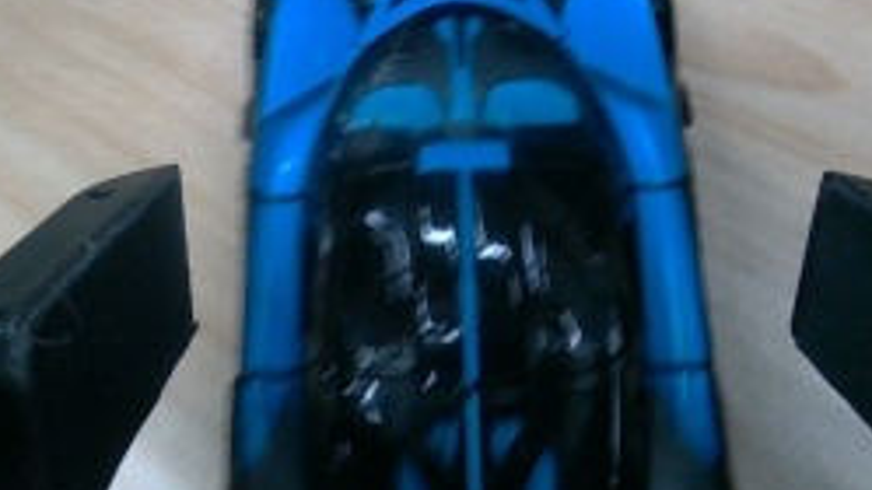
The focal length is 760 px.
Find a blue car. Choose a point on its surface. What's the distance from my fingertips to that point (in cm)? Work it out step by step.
Where the fingertips would meet: at (475, 233), depth ≈ 11.2 cm
Blue car: at (481, 453), depth ≈ 7.9 cm
Forward = object depth - fingertip depth = 7.9 - 11.2 = -3.3 cm
Right of the fingertips ≈ -0.2 cm
Down from the fingertips ≈ 2.1 cm
Total distance = sqrt(forward^2 + right^2 + down^2) = sqrt((-3.3)^2 + (-0.2)^2 + 2.1^2) = 3.9 cm
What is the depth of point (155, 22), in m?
0.151
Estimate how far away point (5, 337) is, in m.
0.060
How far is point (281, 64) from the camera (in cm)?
11.7
